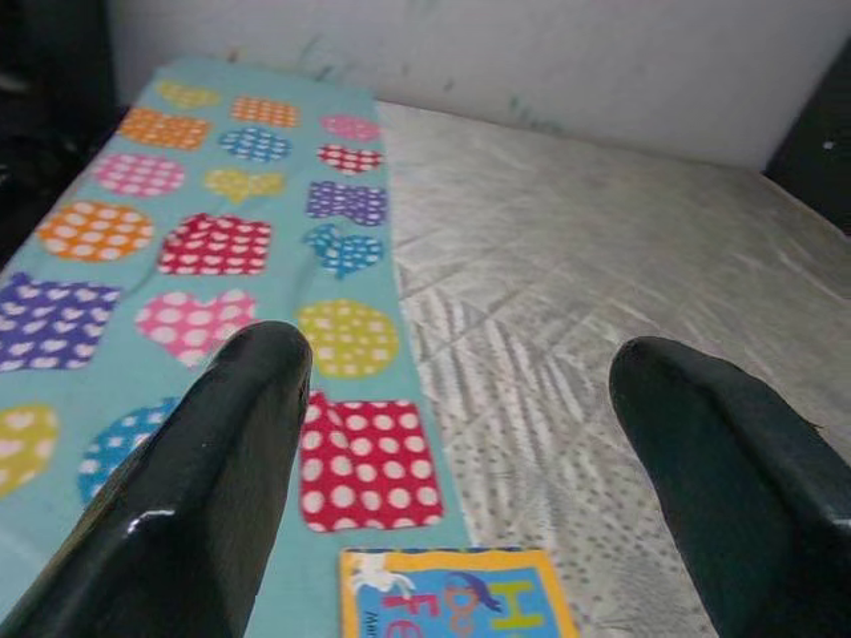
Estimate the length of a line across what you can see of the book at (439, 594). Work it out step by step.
Actual span ~ 18.6 cm
Opposite edges: (341, 594), (563, 594)
Span in pixels = 563 - 341 = 222 px
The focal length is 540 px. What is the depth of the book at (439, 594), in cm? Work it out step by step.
Depth = focal length * actual span / span in pixels = 540 * 18.6 / 222 = 45.2 cm
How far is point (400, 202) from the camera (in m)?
0.96
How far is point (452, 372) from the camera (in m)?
0.65
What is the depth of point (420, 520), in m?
0.48
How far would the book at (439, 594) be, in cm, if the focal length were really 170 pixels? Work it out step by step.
Depth = focal length * actual span / span in pixels = 170 * 18.6 / 222 = 14.2 cm
